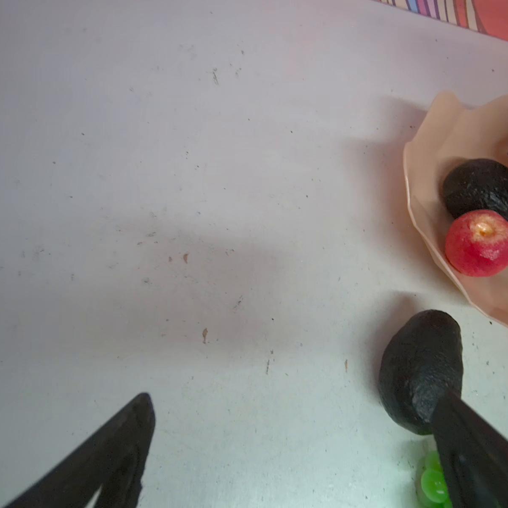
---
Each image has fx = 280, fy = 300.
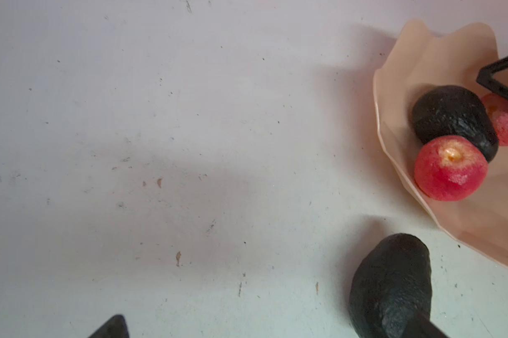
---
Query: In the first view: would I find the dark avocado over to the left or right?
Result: Right.
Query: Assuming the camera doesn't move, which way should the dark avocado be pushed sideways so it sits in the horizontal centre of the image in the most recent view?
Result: Left.
